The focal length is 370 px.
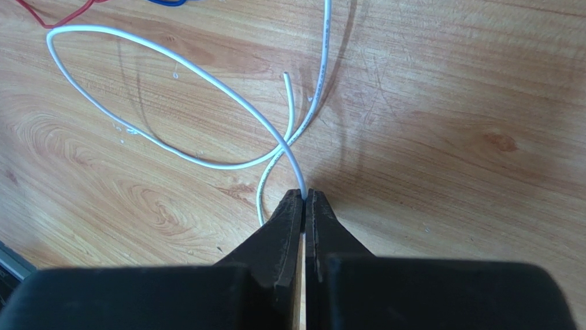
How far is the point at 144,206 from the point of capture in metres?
0.228

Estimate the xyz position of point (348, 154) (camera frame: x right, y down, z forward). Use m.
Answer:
(0.021, -0.004, 0.137)

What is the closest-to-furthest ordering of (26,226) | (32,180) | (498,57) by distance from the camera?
1. (498,57)
2. (32,180)
3. (26,226)

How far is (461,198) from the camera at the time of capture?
12.0cm

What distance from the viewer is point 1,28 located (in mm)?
235

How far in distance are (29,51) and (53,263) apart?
0.217 metres

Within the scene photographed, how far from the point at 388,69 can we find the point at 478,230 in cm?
6.1

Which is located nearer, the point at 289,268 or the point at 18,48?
the point at 289,268

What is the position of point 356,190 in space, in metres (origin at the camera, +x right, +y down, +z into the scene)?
(0.024, 0.010, 0.141)

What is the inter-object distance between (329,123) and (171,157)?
0.096 m

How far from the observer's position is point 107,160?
0.230m

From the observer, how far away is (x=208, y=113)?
0.167 m

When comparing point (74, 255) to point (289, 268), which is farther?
point (74, 255)

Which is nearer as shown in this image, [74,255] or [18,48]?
[18,48]

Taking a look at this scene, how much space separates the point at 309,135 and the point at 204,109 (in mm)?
54

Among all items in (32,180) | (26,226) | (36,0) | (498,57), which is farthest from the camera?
(26,226)

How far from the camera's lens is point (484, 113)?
10.6 centimetres

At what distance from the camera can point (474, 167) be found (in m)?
0.114

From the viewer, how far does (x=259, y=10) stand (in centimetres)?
13.3

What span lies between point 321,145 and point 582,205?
0.083 metres

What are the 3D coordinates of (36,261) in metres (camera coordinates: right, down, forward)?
(-0.259, 0.098, 0.382)

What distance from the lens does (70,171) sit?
26.1cm

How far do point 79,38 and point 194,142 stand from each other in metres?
0.087
